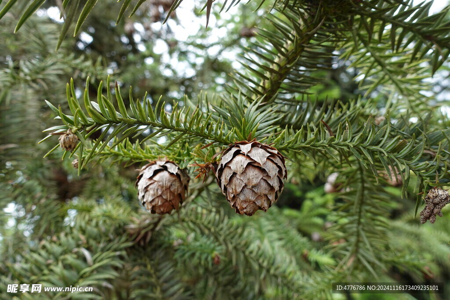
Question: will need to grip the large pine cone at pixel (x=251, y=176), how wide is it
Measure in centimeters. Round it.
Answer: 3 centimetres

